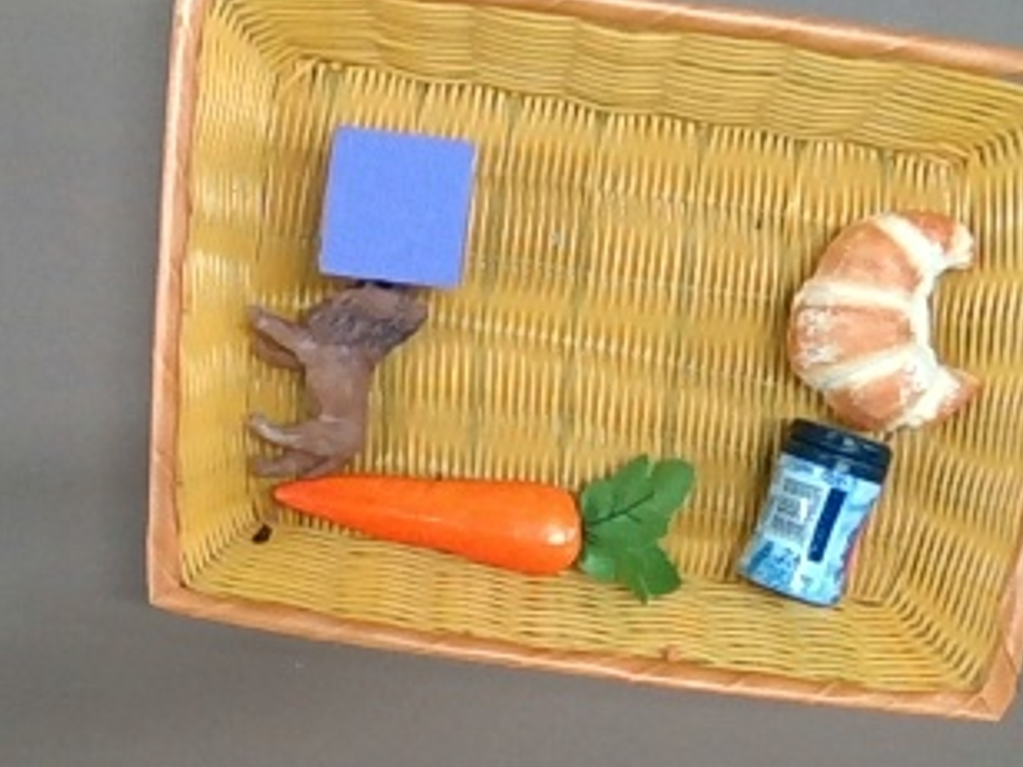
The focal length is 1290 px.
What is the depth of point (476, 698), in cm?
63.8
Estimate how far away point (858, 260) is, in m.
0.563
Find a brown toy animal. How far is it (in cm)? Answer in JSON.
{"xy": [343, 337], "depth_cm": 57.8}
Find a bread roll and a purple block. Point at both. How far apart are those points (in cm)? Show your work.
Bread roll: at (861, 313), depth ≈ 56.0 cm
Purple block: at (396, 187), depth ≈ 53.4 cm
Gap across the image ≈ 20.8 cm
Depth gap = 56.0 - 53.4 = 2.6 cm
Straight-line distance = √(gap across the image² + depth gap²) = √(20.8² + 2.6²) = 21.0 cm
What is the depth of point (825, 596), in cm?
58.3
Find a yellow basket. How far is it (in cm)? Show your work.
Position in the image: (675, 154)
Edges: (570, 668), (653, 3)
Span in the image = √((653 - 570)² + (668 - 3)²) = 670 px
Real span ≈ 28.4 cm
Distance from the camera = focal length · real span / span in the image = 1290 · 28.4 / 670 = 54.7 cm
